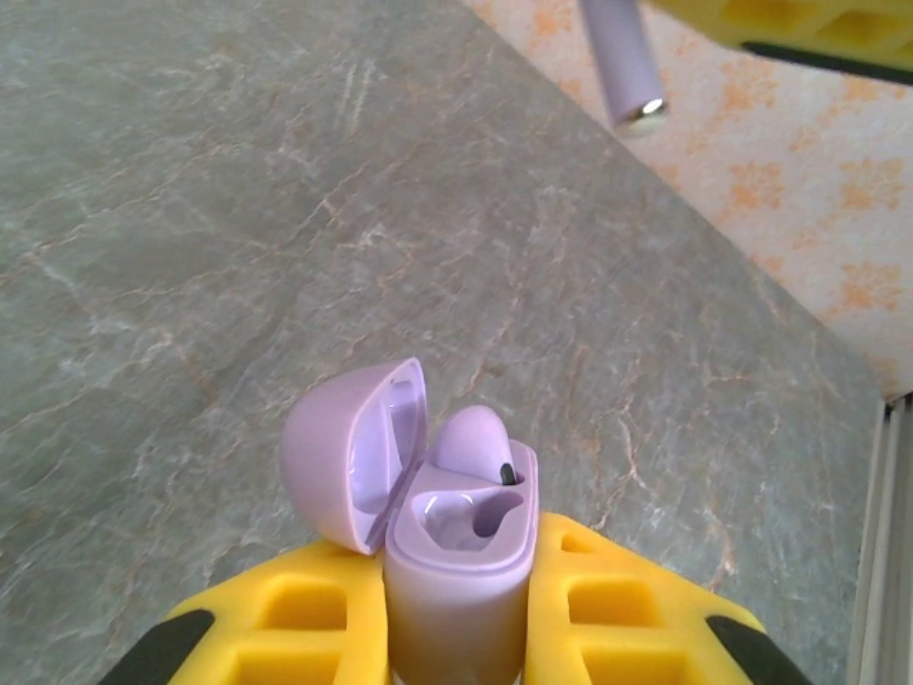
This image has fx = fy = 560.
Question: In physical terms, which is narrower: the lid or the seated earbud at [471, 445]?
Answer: The seated earbud.

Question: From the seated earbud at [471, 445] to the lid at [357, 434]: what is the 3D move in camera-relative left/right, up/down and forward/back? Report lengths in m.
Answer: 0.016 m to the left, 0.004 m up, 0.016 m back.

